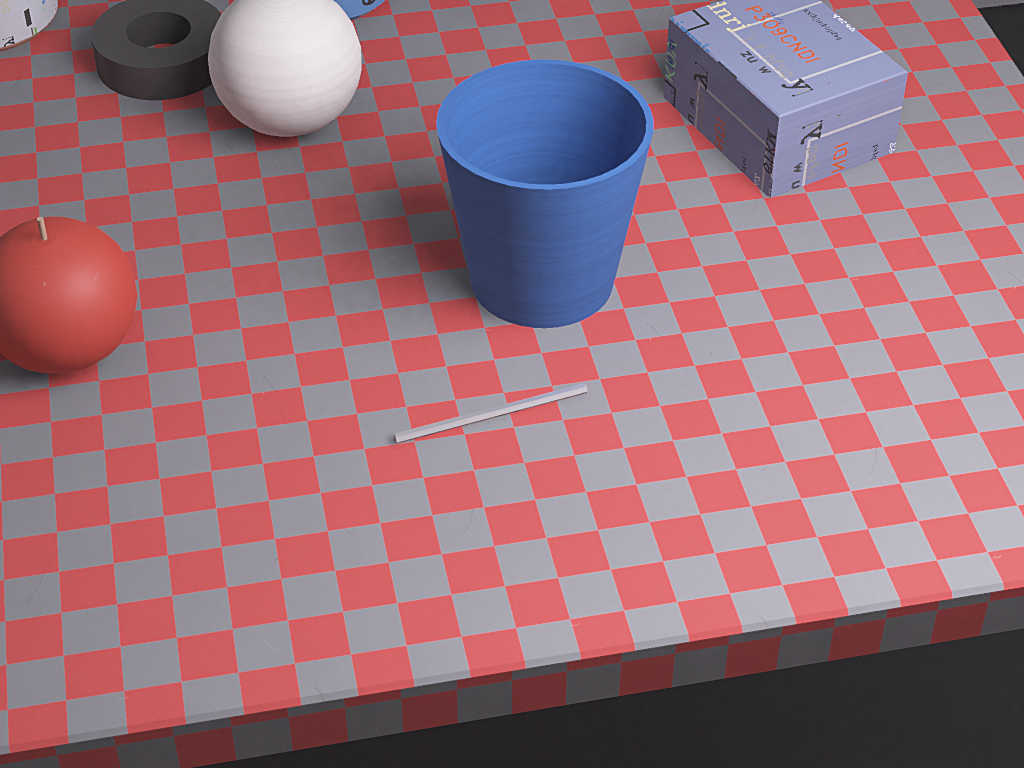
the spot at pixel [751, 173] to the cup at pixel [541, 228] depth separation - 4.8 in.
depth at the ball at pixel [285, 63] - 35.1 in.
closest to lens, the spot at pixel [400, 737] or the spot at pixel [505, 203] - The spot at pixel [505, 203].
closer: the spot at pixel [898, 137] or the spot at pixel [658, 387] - The spot at pixel [658, 387].
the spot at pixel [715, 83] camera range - 36.0 in.
